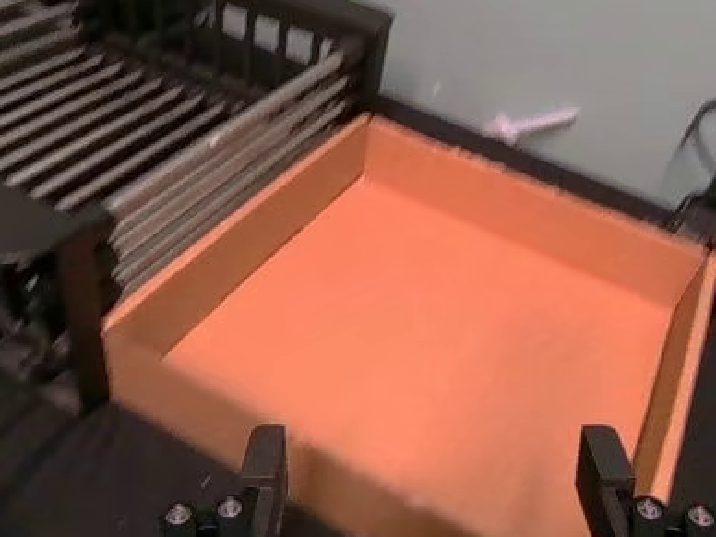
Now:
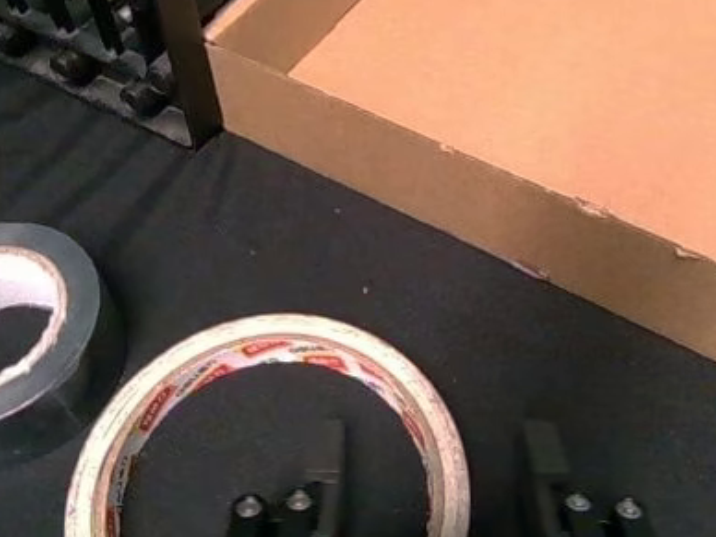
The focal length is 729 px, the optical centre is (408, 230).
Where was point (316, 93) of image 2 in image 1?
[193, 380]
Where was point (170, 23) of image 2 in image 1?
[74, 314]
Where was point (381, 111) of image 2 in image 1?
[254, 386]
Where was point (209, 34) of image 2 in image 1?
[106, 324]
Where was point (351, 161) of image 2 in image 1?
[220, 439]
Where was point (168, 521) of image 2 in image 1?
out of view
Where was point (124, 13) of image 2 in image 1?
[33, 285]
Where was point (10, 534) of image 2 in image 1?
out of view
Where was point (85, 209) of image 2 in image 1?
out of view
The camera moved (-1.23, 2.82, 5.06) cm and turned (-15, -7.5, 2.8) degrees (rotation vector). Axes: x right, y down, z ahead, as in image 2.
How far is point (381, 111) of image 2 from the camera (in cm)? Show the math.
In image 1: (254, 386)
Lens distortion: small
Without the rotation = (254, 386) rotated by (15, 7.5, -2.8) degrees = (357, 196)
Shift in y = 196 - 111 = 85 px
Pixels from centre = 196 - 230 = -34 px
Depth = (focal length · move down - pixels from centre · move ahead) / shift = (729 · 2.82 - (-34) · 5.06) / 85 = (2055.78 - (-172.04)) / 85 = 2227.82 / 85 = 26.2 cm
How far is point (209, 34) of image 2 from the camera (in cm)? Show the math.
In image 1: (106, 324)
Lens distortion: small
Without the rotation = (106, 324) rotated by (15, 7.5, -2.8) degrees = (213, 144)
Shift in y = 144 - 34 = 110 px
Pixels from centre = 144 - 230 = -86 px
Depth = (focal length · move down - pixels from centre · move ahead) / shift = (729 · 2.82 - (-86) · 5.06) / 110 = (2055.78 - (-435.16)) / 110 = 2490.94 / 110 = 22.6 cm
